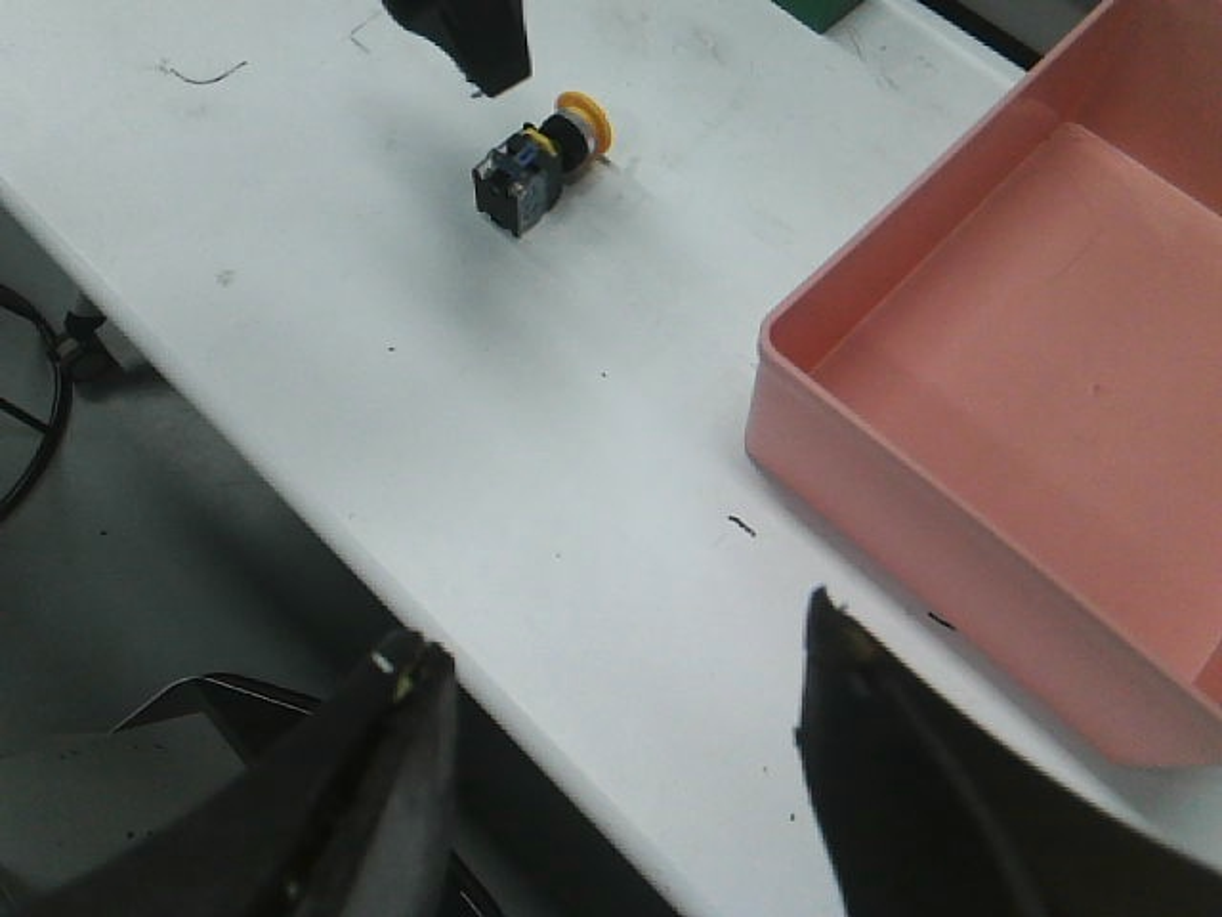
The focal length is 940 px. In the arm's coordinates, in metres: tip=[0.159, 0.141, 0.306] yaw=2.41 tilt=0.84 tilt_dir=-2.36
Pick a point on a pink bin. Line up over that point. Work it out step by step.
Pink bin: at (990, 383)
Going straight down, the gripper lands at: (584, 853)
Offset right in the picture ≈ 0.204 m
Offset up in the picture ≈ 0.213 m
Picture right, in the arm's axes = (cos(yaw), sin(yaw)) = (cos(2.41), sin(2.41)) = (-0.744, 0.668)
Picture up, in the arm's axes = (-sin(yaw), cos(yaw)) = (-0.668, -0.744)
Move = offset right × picture right + offset up × picture up = 0.204 × (-0.744, 0.668) + 0.213 × (-0.668, -0.744) = (-0.294, -0.022) m
Target = tip + move = (0.159, 0.141) + (-0.294, -0.022) = (-0.135, 0.119) m
Length of the move = √((-0.294)² + (-0.022)²) = 0.295 m
Already lined up (within 0.02 m)? 0.295 ≥ 0.02, so no
